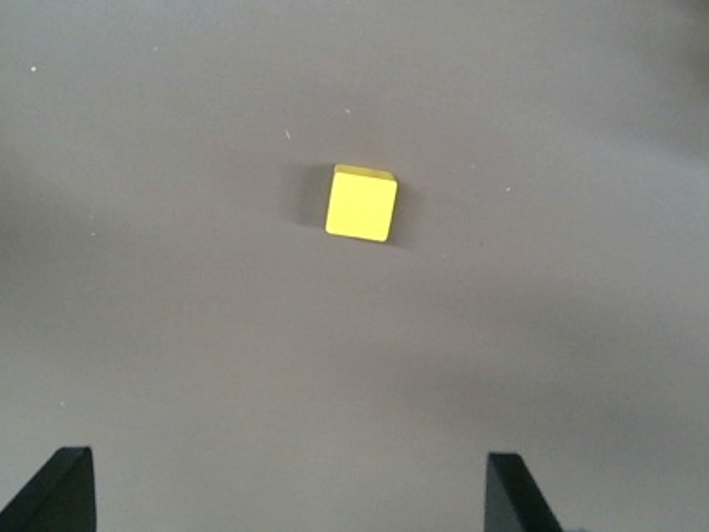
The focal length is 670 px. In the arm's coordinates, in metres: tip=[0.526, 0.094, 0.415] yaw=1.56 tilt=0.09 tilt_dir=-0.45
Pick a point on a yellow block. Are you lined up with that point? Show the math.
Yellow block: at (364, 192)
Going straight down, the gripper lands at: (339, 208)
Error right in the image ~ 0.020 m
Error up in the image ~ 0.013 m
Image right, in the arm's axes = (cos(yaw), sin(yaw)) = (cos(1.56), sin(1.56)) = (0.011, 1.000)
Image up, in the arm's axes = (-sin(yaw), cos(yaw)) = (-1.000, 0.011)
Move = error right * image right + error up * image up = 0.020 * (0.011, 1.000) + 0.013 * (-1.000, 0.011) = (-0.013, 0.020) m
New position = tip + move = (0.526, 0.094) + (-0.013, 0.020) = (0.513, 0.114) m
Length of the move = sqrt((-0.013)**2 + 0.020**2) = 0.024 m
Lined up (within 0.02 m)? 0.024 >= 0.02, so no
